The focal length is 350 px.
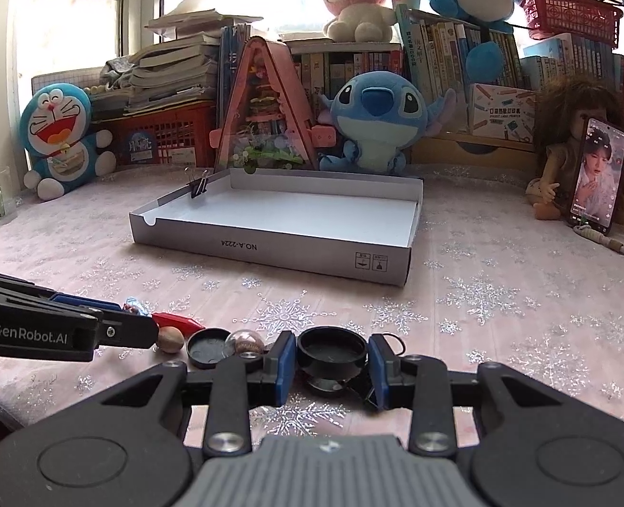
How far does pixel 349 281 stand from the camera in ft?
0.976

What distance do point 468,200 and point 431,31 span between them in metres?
0.347

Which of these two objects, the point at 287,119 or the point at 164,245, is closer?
the point at 164,245

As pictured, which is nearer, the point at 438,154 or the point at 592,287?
the point at 592,287

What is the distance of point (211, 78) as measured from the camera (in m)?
0.609

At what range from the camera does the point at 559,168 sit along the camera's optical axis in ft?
1.445

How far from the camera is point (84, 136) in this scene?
0.640 metres

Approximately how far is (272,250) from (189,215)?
0.611 ft

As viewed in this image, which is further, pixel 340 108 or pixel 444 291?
pixel 340 108

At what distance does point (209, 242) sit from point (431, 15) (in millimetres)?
576

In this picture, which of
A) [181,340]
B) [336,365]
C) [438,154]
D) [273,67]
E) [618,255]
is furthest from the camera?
[438,154]

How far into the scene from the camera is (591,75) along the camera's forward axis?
0.448m

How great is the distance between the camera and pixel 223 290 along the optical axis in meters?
0.287

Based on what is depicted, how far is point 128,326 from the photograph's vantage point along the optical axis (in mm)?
162

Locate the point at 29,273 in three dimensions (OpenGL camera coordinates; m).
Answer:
(-0.326, -0.022, -0.313)

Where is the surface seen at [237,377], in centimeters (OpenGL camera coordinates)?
(-1.8, -3.0, -8.2)

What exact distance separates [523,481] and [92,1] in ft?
3.715

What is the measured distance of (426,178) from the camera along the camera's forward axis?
1.846 feet

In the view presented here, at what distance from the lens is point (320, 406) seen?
0.182 metres

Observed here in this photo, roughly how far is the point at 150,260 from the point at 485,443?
347 millimetres

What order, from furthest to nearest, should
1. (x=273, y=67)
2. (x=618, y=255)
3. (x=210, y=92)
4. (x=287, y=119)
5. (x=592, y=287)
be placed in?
1. (x=210, y=92)
2. (x=287, y=119)
3. (x=273, y=67)
4. (x=618, y=255)
5. (x=592, y=287)

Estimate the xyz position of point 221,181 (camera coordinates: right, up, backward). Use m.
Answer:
(-0.140, 0.110, -0.528)

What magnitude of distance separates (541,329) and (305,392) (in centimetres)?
18.2
